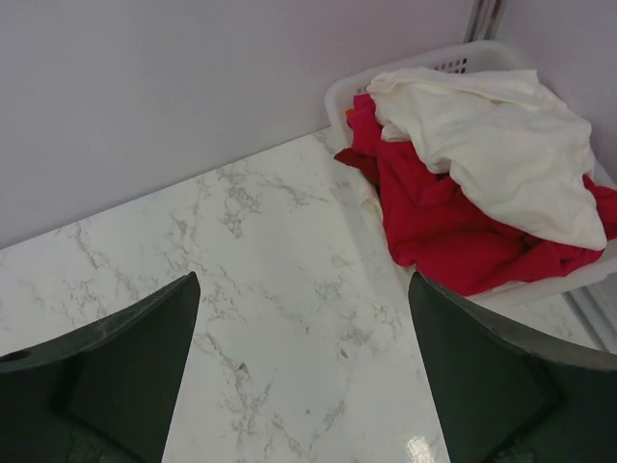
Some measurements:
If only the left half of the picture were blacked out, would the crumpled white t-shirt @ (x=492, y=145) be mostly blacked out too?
no
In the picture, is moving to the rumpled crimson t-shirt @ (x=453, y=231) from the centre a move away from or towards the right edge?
towards
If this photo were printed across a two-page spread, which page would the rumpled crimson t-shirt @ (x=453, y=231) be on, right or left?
right
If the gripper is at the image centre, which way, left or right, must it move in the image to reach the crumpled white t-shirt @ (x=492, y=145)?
right
